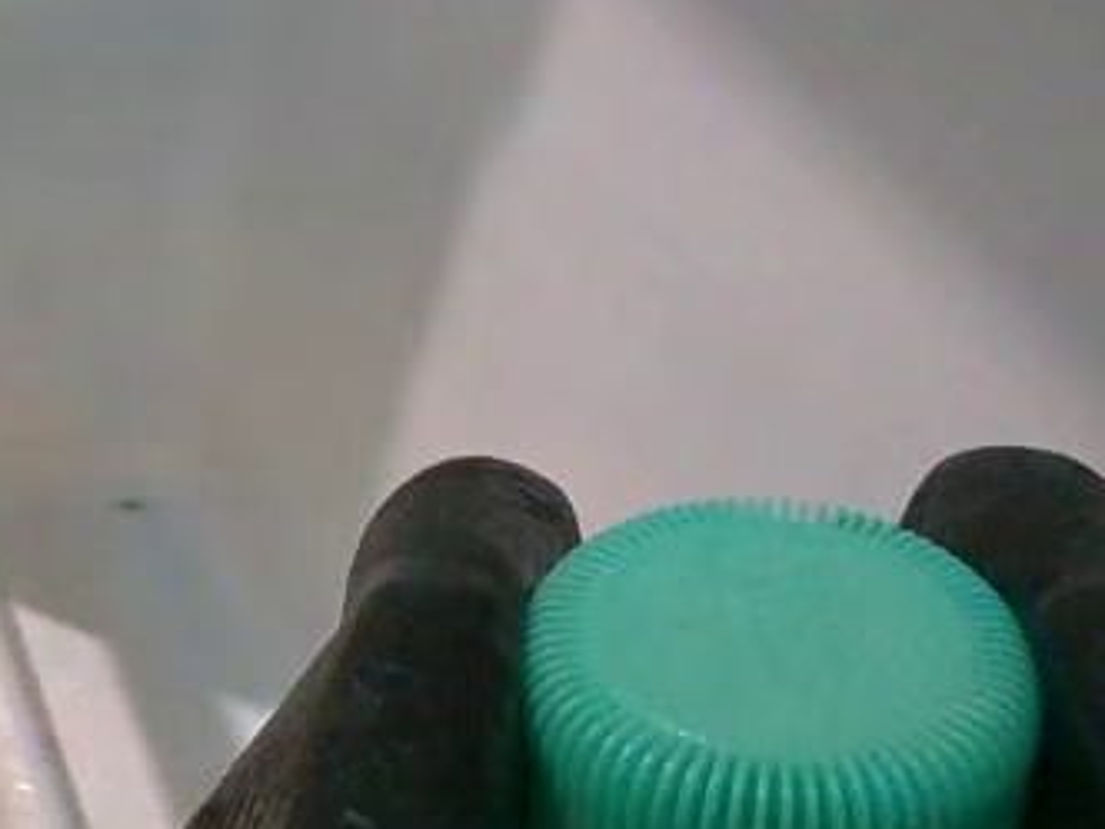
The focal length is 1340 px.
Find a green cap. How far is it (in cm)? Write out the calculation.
Location: (783, 700)
Opposite edges: (537, 770), (1026, 770)
Apparent size = 1026 - 537 = 489 px
True size ≈ 2.6 cm
Depth = focal length · true size / apparent size = 1340 · 2.6 / 489 = 7.1 cm
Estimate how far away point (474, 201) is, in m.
0.212
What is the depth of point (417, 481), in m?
0.090
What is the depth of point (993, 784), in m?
0.068
